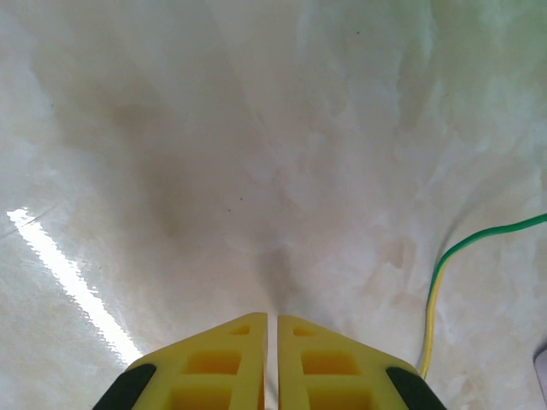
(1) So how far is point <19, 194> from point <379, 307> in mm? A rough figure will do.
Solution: 135 millimeters.
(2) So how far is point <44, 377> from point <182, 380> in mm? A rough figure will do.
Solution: 82 millimeters.
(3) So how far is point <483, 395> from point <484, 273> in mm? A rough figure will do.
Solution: 76 millimeters.
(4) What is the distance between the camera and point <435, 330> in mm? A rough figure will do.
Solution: 155 millimeters.
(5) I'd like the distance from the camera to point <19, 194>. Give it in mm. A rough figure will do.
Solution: 95 millimeters.
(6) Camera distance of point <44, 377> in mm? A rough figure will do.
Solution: 110 millimeters.
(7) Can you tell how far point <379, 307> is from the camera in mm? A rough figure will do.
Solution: 142 millimeters.
